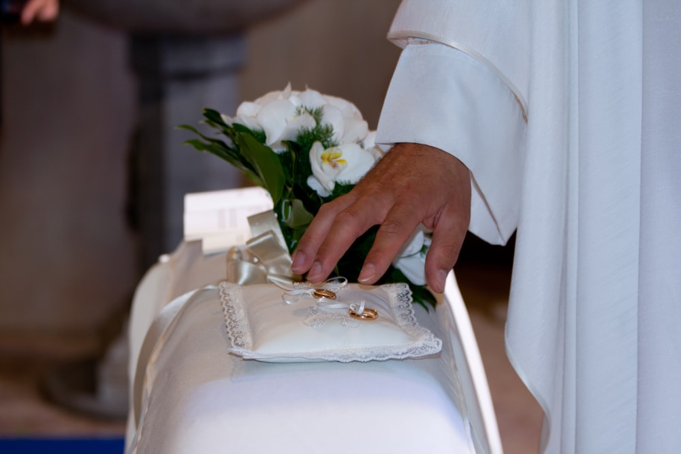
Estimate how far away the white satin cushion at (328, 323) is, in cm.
133.9
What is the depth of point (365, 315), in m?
1.353
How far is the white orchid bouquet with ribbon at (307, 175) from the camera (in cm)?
158.1
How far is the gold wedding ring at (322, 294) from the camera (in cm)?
139.1
